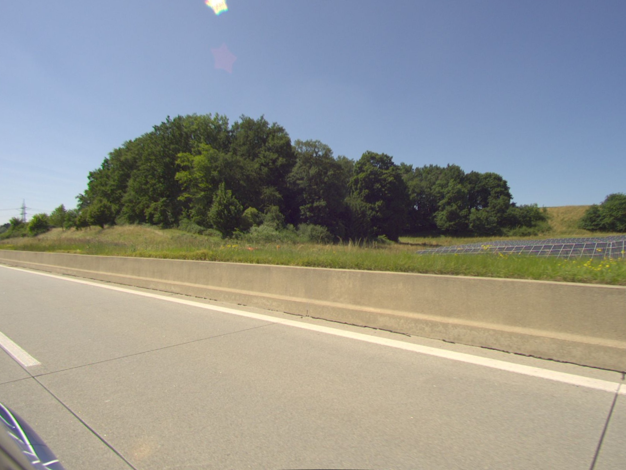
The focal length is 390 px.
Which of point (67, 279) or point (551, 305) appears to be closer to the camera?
point (551, 305)

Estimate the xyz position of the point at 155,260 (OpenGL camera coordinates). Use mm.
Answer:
(-4857, -760, -12271)

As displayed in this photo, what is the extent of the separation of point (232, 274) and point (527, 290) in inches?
255

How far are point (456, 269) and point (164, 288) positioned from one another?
867 cm

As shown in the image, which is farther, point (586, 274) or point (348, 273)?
point (348, 273)

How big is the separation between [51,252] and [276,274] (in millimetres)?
17902

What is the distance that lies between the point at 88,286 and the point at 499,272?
13018mm

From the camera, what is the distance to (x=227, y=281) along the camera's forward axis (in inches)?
375

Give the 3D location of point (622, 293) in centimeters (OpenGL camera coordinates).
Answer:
(346, -63, -422)

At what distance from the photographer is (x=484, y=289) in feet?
17.4

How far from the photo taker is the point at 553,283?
474 cm

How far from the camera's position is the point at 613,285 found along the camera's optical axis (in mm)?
4358

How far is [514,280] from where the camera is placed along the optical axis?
5069 mm

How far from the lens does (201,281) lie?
1037 cm

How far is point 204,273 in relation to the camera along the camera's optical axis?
33.3ft

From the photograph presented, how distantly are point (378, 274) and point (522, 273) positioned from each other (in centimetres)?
220

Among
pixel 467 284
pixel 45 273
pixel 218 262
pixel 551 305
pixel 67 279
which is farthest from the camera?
pixel 45 273

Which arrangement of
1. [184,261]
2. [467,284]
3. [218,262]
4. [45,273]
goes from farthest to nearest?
[45,273] > [184,261] > [218,262] > [467,284]

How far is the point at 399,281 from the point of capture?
6.27m

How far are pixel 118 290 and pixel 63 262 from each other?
9127 millimetres

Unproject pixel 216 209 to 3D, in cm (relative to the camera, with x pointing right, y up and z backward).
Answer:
(-1884, 489, -7716)

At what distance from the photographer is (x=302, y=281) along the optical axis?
7.71 m

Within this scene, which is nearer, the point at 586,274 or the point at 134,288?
the point at 586,274
